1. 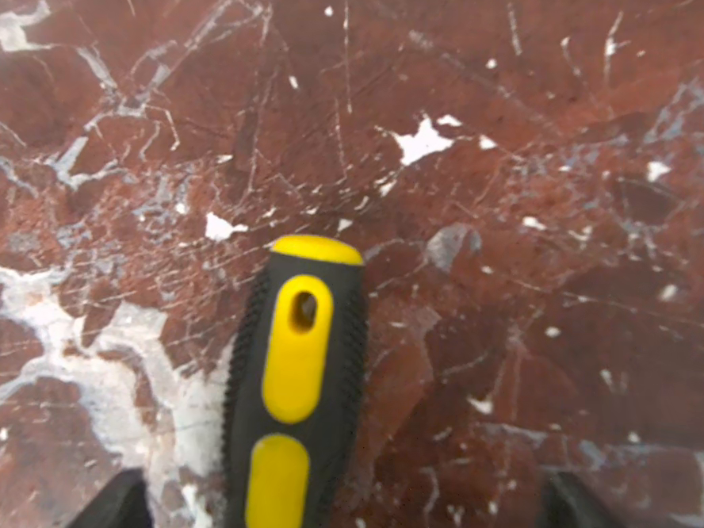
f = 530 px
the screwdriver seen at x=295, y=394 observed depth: 3.8 in.
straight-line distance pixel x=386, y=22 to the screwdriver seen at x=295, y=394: 3.2 in.
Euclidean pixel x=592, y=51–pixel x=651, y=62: 0.5 in.
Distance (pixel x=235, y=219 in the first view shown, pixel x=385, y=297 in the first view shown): 1.5 in.
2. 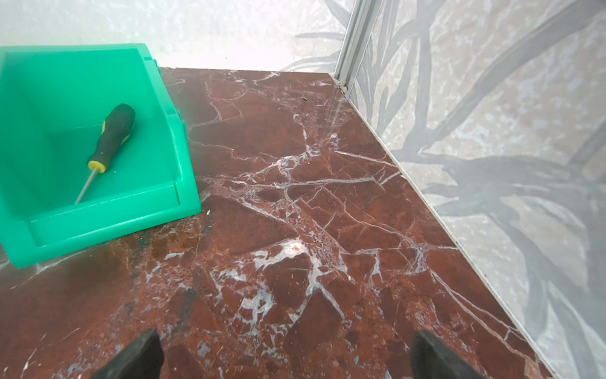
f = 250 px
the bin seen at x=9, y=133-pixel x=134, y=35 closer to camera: The bin seen at x=9, y=133.
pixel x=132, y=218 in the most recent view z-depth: 7.0 in.
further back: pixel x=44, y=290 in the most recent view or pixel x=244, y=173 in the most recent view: Pixel x=244, y=173 in the most recent view.
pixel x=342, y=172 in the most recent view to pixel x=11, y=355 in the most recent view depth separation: 7.0 in.
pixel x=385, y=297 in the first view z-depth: 4.7 in.
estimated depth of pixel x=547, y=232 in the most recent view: 10.6 in.
